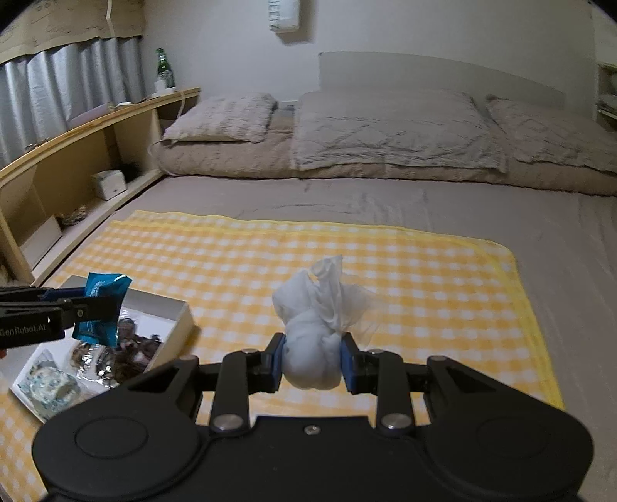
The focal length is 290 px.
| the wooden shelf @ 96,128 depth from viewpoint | 57.5 centimetres |
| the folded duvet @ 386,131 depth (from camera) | 79.2 centimetres |
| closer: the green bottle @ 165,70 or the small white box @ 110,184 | The small white box |
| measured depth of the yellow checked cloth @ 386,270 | 48.0 centimetres |
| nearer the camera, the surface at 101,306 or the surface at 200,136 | The surface at 101,306 |
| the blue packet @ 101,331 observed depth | 18.9 centimetres |
